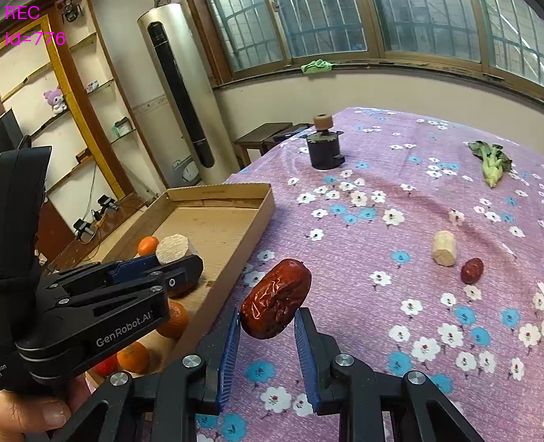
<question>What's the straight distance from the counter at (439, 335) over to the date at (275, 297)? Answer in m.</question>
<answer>0.159 metres</answer>
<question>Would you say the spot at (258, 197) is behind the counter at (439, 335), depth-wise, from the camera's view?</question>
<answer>yes</answer>
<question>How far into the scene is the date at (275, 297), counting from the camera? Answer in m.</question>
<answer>0.114 metres</answer>
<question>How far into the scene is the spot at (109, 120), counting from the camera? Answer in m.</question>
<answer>1.544 metres</answer>
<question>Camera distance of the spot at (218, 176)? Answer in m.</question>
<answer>2.061 metres</answer>
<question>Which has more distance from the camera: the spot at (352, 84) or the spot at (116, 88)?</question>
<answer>the spot at (116, 88)</answer>
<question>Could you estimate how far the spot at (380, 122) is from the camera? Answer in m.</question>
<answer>0.565 metres</answer>
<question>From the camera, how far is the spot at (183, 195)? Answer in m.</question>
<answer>0.390 metres</answer>
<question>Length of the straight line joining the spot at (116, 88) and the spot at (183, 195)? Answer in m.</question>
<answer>1.790 metres</answer>
